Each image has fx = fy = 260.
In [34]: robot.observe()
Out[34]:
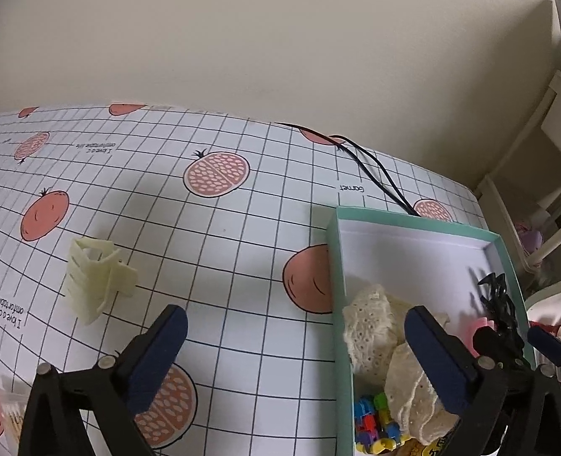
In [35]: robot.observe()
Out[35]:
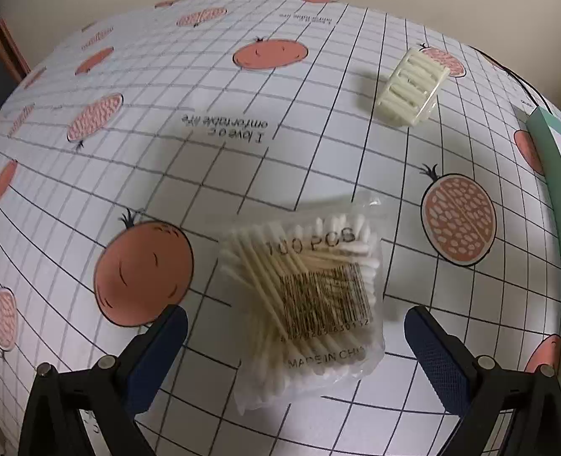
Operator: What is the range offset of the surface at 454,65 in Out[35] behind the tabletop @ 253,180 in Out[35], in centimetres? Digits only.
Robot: 6.0
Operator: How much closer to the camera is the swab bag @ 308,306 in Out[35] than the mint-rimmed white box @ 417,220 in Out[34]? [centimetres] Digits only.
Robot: 12.8
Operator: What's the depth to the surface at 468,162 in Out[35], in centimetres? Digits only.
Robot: 15.2
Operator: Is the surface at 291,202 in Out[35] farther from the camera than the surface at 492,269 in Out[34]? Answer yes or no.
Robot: No
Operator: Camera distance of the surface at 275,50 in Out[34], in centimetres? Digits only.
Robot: 30.3
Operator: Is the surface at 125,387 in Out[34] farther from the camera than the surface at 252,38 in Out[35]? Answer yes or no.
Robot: No
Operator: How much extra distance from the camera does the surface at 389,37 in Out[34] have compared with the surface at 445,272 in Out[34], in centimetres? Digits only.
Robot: 3.6
